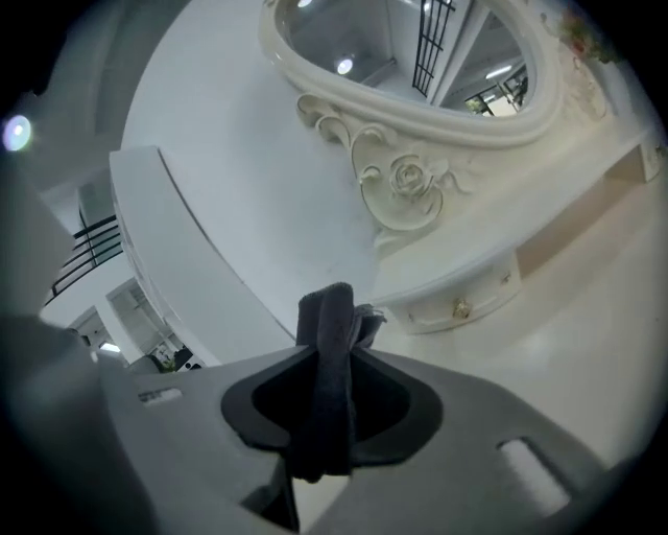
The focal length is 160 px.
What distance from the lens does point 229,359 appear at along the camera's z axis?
15.28 inches

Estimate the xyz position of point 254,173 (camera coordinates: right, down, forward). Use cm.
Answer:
(-20.1, -23.5, 32.9)

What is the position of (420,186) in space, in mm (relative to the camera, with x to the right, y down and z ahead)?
(122, -119, 196)

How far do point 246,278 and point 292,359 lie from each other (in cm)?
53.8

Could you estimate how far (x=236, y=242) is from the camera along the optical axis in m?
0.461

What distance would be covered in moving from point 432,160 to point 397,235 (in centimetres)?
13.3

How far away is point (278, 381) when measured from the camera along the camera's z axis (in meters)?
0.064

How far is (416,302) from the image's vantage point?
0.177 meters

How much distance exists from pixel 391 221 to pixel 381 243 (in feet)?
0.147

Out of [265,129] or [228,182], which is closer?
[265,129]

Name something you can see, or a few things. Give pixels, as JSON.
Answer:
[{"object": "cream tabletop", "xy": [600, 308]}]

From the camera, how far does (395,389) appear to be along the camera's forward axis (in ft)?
0.200

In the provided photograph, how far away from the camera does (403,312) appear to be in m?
0.197

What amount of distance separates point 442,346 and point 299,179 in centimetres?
38.9

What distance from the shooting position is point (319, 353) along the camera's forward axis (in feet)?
0.323

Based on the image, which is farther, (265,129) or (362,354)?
(265,129)

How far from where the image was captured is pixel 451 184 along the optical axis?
0.635 feet

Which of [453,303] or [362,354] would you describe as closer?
[362,354]
